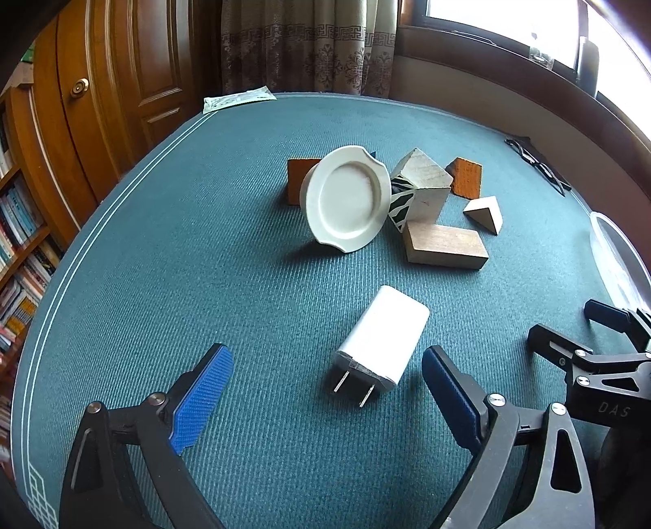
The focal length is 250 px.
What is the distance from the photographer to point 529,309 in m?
0.136

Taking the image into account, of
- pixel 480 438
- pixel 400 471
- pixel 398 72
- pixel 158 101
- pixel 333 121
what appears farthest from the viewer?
pixel 158 101

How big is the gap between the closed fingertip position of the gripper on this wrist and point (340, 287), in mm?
31

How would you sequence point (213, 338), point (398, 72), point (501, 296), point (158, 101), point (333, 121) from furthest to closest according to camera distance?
1. point (158, 101)
2. point (398, 72)
3. point (333, 121)
4. point (501, 296)
5. point (213, 338)

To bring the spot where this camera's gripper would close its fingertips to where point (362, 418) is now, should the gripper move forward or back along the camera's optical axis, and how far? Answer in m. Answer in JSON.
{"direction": "back", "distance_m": 0.031}

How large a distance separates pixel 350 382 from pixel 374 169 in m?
0.122

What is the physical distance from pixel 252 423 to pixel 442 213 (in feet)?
0.664

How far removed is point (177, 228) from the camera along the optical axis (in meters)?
0.169

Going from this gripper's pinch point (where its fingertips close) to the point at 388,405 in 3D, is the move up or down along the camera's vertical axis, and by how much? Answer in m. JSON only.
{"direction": "down", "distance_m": 0.026}

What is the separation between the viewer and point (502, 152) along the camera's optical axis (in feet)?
1.051

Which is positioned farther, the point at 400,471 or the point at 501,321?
the point at 501,321

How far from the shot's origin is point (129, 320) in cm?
12.0

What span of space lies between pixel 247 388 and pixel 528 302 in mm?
193

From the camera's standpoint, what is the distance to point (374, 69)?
0.540 m

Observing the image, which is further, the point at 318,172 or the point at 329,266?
the point at 329,266

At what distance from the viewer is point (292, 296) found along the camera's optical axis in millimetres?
138

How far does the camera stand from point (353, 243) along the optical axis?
15.6 centimetres

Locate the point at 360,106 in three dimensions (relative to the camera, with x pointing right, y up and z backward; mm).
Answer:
(61, 302, -370)

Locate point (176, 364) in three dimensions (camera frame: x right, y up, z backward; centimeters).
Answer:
(-7.8, -4.7, -10.8)

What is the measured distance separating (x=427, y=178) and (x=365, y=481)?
0.200 metres

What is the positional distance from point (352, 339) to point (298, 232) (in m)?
0.092

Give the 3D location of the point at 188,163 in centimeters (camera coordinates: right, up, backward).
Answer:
(-15.7, 12.8, -23.4)

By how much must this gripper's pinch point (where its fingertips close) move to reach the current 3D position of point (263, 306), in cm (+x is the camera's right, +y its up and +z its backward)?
(-3.4, 1.8, -0.2)

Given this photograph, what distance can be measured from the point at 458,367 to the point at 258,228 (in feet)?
0.508

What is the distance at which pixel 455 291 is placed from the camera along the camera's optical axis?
14.4 cm

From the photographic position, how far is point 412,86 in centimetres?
55.2

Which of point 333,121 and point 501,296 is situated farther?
point 333,121
